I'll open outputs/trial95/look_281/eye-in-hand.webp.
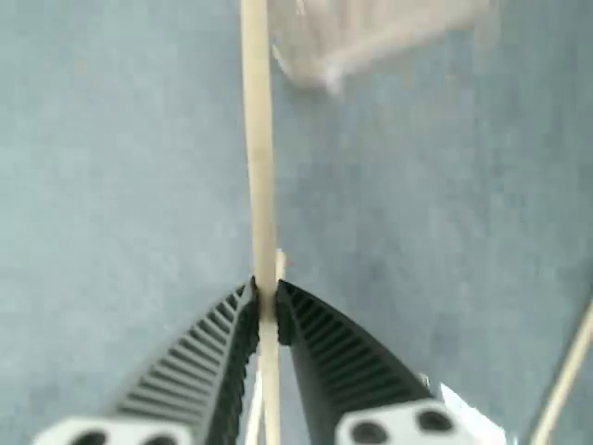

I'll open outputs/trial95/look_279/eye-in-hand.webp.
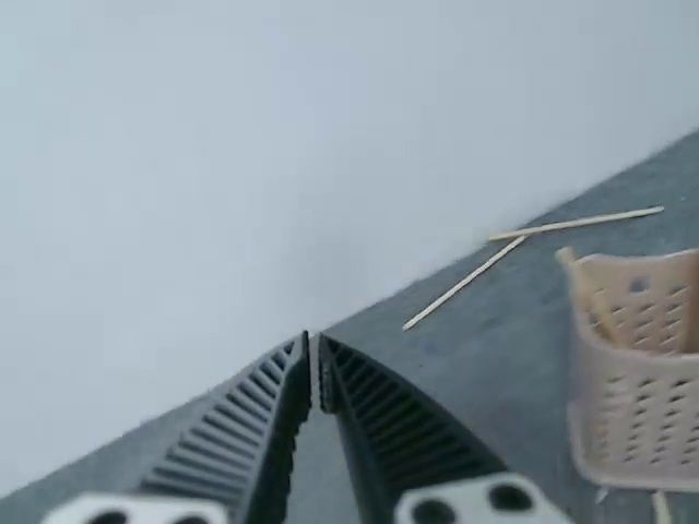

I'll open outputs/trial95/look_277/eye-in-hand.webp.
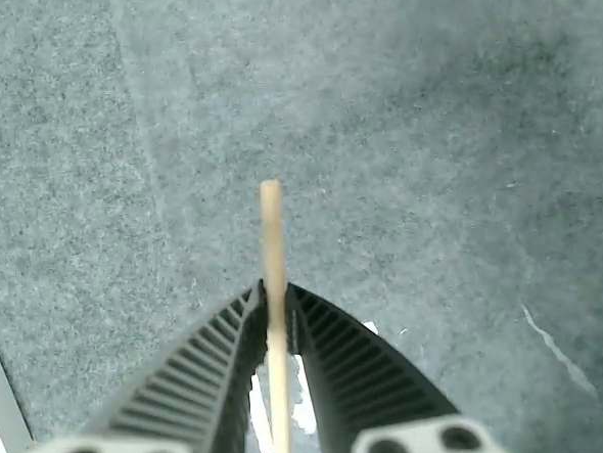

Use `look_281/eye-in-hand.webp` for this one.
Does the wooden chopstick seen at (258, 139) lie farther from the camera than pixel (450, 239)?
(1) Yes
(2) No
2

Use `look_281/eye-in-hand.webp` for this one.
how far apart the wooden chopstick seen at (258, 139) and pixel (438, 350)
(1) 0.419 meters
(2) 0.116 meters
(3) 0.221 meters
3

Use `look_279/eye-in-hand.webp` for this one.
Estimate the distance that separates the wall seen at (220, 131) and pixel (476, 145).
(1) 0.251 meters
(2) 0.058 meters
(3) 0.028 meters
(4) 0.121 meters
1

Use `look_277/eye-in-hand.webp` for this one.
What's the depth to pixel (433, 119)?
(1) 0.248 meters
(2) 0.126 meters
1

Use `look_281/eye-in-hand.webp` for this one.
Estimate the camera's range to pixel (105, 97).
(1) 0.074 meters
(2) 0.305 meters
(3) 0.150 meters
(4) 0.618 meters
2

